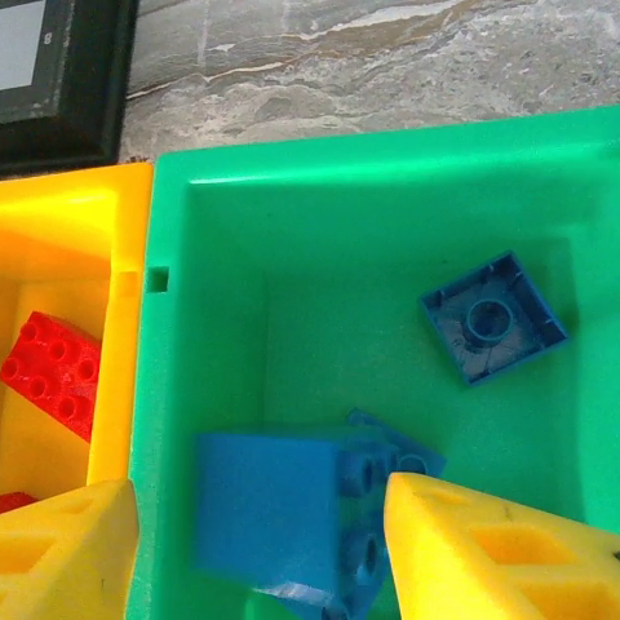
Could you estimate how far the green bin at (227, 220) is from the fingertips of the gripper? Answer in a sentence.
The distance separating the green bin at (227, 220) from the fingertips is 3.2 inches.
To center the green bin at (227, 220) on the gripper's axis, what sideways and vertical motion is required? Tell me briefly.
You'd move 0.3 inches to the left and 1.3 inches up.
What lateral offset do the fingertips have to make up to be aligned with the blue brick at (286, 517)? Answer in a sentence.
Laterally, the blue brick at (286, 517) lies away from the gripper tips by 0.2 inches to the right.
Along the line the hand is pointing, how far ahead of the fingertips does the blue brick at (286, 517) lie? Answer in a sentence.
Along the tool axis, the blue brick at (286, 517) sits beyond the tool tip by 0.6 inches.
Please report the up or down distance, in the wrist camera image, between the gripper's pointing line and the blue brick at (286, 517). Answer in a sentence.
Seen from the wrist camera, the blue brick at (286, 517) sits off the gripper axis vertically, at 0.8 inches down.
